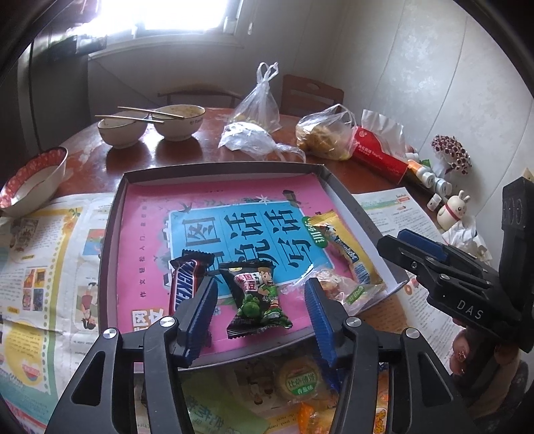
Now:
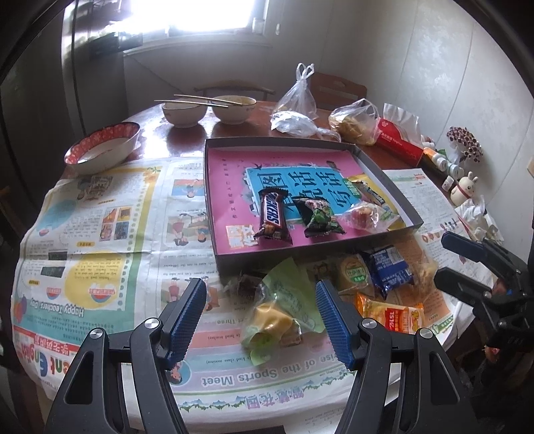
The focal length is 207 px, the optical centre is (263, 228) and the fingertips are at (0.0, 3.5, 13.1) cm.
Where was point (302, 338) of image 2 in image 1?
out of view
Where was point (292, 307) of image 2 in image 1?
[208, 428]
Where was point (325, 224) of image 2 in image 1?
[259, 317]
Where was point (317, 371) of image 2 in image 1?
out of view
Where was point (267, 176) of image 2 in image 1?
[195, 224]
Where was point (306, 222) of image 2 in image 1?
[237, 304]
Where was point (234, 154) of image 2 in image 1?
[159, 189]
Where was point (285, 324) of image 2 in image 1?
out of view
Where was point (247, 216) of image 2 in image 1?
[159, 293]
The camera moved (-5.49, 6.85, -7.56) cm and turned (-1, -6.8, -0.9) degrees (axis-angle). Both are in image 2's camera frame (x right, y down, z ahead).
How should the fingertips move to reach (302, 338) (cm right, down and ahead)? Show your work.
In image 1: out of view, so can't triangulate
Estimated depth ~ 16.8 cm
Right of the camera ~ 3.6 cm
Down from the camera ~ 10.1 cm
From the fingertips = (right, down, depth) - fingertips = (3.6, 10.1, 16.8) - (0.0, 3.5, 13.1) = (3.6, 6.6, 3.7) cm
Would closing now pinch that exact spot? no
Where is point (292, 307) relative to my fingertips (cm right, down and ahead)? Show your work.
In image 1: (208, 428)
Lens distortion: too large to triangulate
Estimated depth ~ 17.1 cm
Right of the camera ~ 2.6 cm
Down from the camera ~ 6.9 cm
From the fingertips = (right, down, depth) - fingertips = (2.6, 6.9, 17.1) - (0.0, 3.5, 13.1) = (2.6, 3.4, 4.0) cm
Would closing now pinch that exact spot? no
